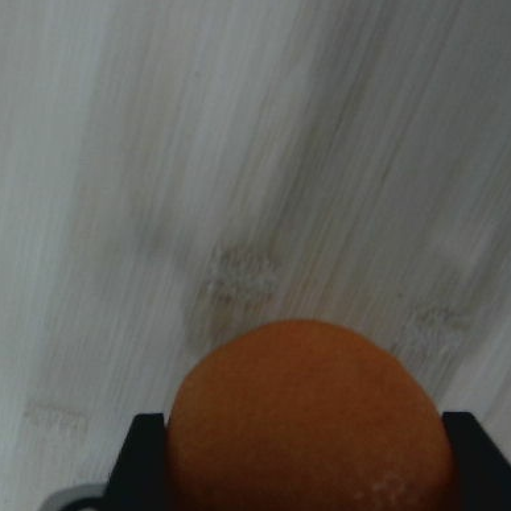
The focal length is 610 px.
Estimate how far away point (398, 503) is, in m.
0.111
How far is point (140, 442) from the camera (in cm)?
13.5
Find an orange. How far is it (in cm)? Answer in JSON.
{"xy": [303, 431], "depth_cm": 11.8}
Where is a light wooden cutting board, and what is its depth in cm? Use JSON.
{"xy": [152, 130], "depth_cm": 14.6}
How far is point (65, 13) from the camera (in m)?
0.135
